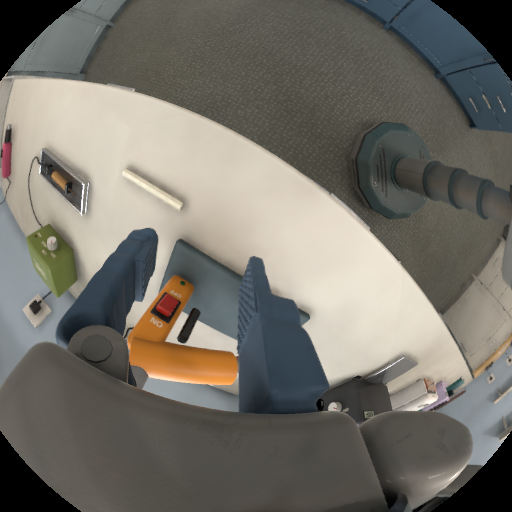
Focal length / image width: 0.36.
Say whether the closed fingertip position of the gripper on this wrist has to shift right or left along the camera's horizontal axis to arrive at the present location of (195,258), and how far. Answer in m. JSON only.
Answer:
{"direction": "left", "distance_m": 0.064}

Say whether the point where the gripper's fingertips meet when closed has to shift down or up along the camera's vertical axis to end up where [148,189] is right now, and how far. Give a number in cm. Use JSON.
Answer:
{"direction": "up", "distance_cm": 9.1}

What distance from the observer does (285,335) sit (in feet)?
0.21

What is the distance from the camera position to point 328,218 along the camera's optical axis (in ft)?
0.61

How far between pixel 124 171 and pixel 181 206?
9.6 cm

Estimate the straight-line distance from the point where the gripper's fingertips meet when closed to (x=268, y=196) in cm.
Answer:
8.8

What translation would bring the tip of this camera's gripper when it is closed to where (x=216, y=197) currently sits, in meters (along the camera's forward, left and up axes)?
(0.048, 0.033, 0.077)

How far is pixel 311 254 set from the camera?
21.1 cm

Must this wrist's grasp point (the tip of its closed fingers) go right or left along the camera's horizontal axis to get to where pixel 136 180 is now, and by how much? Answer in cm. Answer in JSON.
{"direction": "left", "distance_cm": 13.4}

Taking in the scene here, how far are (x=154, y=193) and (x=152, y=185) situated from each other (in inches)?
0.42

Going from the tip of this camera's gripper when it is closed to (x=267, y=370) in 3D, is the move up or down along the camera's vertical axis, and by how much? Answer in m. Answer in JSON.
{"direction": "down", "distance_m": 0.020}

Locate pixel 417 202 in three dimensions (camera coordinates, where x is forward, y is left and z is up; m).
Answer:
(0.697, -0.854, 0.283)

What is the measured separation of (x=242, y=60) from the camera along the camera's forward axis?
0.62 metres

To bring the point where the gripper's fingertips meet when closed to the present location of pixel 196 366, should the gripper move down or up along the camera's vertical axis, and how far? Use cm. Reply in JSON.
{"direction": "down", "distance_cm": 9.4}

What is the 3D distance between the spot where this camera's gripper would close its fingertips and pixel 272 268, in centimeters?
8.8

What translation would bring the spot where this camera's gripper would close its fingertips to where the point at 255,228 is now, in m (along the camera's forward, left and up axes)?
(0.060, -0.009, 0.044)

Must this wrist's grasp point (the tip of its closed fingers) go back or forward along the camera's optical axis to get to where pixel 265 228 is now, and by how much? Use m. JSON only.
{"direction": "forward", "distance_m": 0.059}

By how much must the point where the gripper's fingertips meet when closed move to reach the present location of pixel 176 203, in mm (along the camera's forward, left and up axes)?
(46, 79, 72)

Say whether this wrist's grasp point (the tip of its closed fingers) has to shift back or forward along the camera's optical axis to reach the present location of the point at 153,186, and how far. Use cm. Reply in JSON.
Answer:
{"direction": "forward", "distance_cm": 4.1}
